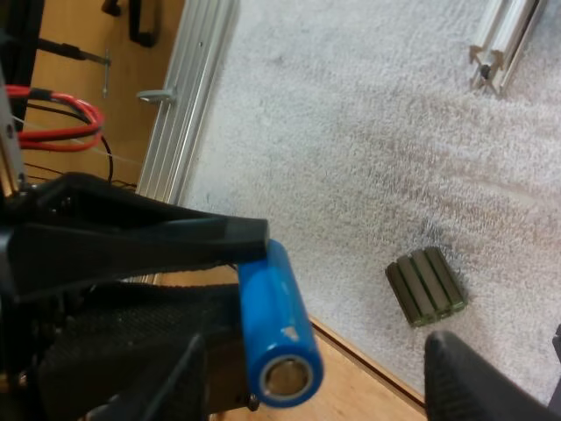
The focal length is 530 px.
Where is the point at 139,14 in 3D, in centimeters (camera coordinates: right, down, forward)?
(-56.7, -79.0, 207.1)

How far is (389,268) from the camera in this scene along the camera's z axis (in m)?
0.357

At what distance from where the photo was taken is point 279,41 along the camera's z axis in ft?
1.685

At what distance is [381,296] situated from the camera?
1.316ft

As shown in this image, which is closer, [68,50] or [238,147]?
[238,147]

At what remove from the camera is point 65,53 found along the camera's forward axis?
1009 millimetres

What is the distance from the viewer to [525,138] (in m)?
0.334

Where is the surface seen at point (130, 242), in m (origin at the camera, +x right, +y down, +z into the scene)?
(-0.046, 0.007, 0.156)

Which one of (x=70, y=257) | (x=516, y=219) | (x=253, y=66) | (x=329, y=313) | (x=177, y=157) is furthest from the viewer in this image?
(x=177, y=157)

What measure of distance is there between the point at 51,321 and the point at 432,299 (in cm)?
23.1

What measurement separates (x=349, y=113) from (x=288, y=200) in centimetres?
9.7

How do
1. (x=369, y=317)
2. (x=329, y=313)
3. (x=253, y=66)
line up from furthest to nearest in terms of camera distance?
(x=253, y=66) → (x=329, y=313) → (x=369, y=317)

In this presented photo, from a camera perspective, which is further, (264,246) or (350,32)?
(350,32)

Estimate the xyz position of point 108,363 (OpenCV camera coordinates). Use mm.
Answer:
(-54, 44, 163)

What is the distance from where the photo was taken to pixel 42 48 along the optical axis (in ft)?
3.196

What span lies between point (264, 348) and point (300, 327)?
0.46 inches

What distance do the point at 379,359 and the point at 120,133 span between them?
1960mm

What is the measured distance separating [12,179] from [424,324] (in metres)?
0.276

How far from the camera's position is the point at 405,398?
15.14 inches

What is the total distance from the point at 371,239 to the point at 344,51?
0.162 meters

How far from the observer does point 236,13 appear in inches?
22.36

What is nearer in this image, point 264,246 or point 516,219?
point 264,246

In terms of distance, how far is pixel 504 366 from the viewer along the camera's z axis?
332 millimetres
